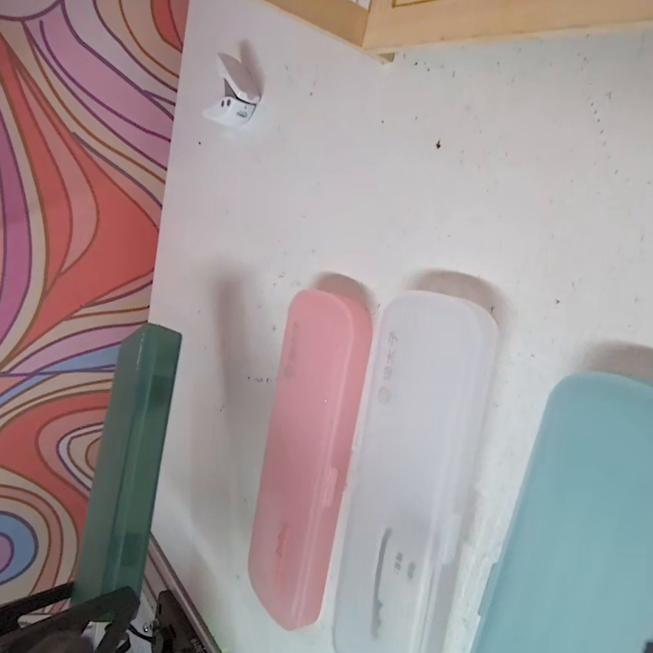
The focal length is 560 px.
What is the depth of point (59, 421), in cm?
67.1
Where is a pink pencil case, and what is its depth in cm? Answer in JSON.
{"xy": [323, 344], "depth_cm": 36.6}
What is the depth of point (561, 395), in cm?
23.6
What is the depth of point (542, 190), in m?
0.26
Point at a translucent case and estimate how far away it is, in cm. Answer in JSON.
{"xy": [434, 331], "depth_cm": 29.1}
